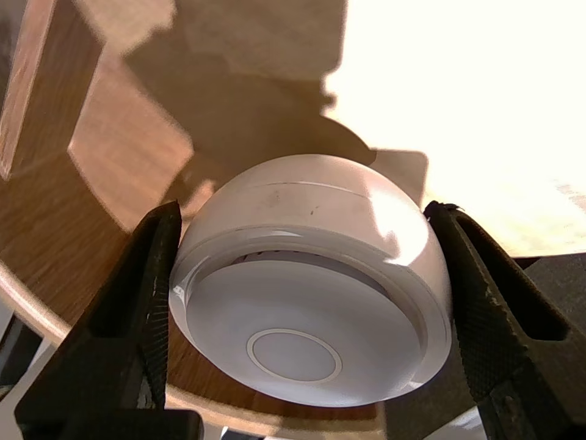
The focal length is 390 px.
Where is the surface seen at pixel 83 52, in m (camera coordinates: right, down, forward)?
(-0.122, -0.098, 0.218)

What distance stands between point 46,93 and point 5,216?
80 mm

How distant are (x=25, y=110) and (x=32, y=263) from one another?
9.3 centimetres

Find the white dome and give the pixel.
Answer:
[309,275]

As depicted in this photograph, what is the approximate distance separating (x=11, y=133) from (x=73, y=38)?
69 mm

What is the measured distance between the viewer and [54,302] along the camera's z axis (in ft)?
0.772

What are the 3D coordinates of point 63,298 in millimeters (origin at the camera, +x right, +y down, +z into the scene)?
(-149, 51, 241)

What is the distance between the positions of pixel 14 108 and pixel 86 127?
0.064 metres

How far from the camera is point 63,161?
0.917ft

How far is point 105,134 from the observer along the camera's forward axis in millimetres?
270

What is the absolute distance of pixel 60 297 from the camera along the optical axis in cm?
24.0

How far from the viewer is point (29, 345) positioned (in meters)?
0.359

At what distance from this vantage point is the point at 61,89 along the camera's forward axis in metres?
0.225

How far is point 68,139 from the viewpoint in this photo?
10.77 inches

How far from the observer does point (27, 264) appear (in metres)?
0.229
